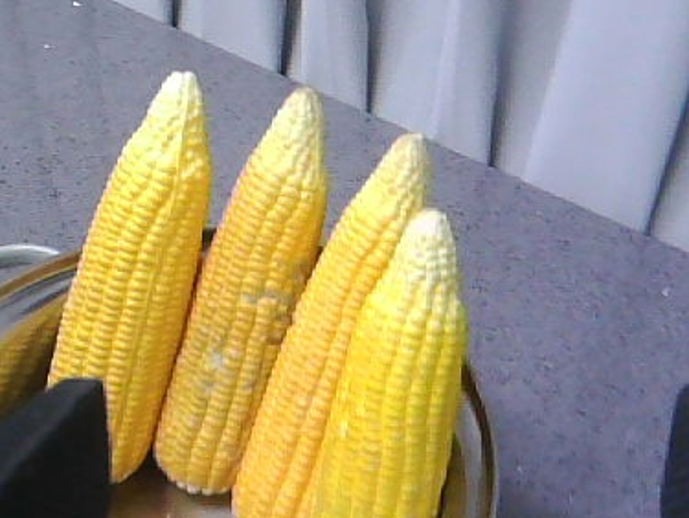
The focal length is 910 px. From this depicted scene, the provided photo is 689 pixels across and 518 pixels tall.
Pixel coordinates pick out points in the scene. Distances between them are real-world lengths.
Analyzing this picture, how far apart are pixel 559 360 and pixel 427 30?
0.283 metres

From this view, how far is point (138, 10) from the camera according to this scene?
877 millimetres

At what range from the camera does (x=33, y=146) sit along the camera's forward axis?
2.319 feet

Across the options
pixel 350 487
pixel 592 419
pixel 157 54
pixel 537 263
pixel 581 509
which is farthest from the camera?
pixel 157 54

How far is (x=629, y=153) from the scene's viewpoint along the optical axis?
62.4 centimetres

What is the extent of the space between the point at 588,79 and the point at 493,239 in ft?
0.427

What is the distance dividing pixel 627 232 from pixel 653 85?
12.2cm

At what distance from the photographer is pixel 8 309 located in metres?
0.398

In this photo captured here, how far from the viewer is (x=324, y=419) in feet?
1.209

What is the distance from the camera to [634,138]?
24.16 inches

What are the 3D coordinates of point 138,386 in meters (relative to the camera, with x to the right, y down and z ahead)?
(-0.086, 0.053, 0.391)

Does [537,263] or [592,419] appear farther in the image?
[537,263]

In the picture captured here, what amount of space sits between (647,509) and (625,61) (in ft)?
0.930

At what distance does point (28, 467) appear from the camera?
9.7 cm

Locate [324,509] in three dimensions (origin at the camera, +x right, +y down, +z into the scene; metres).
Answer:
(-0.007, 0.094, 0.345)

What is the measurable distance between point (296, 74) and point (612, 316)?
36.1cm

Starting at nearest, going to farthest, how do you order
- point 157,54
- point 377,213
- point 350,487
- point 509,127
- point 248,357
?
point 350,487 → point 377,213 → point 248,357 → point 509,127 → point 157,54

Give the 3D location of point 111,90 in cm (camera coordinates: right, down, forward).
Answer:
(-19.5, -14.1, 77.1)

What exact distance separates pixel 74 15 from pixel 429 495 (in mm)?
679

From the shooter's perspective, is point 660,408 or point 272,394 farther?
point 660,408

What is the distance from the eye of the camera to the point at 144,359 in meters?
0.387

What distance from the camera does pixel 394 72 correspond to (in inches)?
29.14
